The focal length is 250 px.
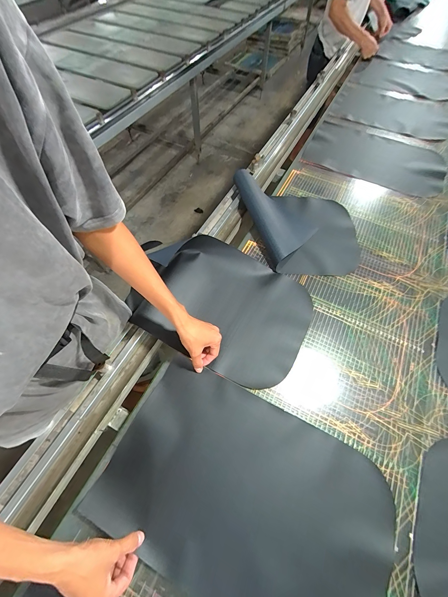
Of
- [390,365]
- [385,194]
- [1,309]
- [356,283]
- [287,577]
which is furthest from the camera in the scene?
[385,194]

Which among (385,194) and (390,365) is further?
(385,194)

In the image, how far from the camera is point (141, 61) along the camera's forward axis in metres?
1.40

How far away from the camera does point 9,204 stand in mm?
215

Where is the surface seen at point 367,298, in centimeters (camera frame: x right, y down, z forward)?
(39.2, 0.0, 67.2)

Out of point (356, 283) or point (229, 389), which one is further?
point (356, 283)

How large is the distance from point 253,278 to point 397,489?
0.53m

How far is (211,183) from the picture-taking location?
188.9 cm

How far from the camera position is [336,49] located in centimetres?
154.6

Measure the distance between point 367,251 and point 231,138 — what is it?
198.6 centimetres

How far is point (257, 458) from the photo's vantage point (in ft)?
1.61

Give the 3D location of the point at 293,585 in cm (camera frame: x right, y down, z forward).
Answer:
(11.2, 46.2, 39.5)

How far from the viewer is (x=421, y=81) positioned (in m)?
1.88

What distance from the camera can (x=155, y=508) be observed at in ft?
1.46

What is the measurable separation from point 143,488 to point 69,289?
0.40m

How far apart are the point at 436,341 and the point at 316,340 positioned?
0.31 meters

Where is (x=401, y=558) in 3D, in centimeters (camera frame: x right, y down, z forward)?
(30.3, 44.5, 42.0)

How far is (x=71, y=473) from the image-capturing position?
18.49 inches

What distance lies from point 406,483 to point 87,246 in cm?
73.0

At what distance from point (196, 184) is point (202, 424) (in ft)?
6.03

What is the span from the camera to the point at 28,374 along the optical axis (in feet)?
1.04

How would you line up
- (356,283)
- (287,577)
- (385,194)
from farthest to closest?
(385,194), (356,283), (287,577)

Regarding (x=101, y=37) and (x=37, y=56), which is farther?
(x=101, y=37)
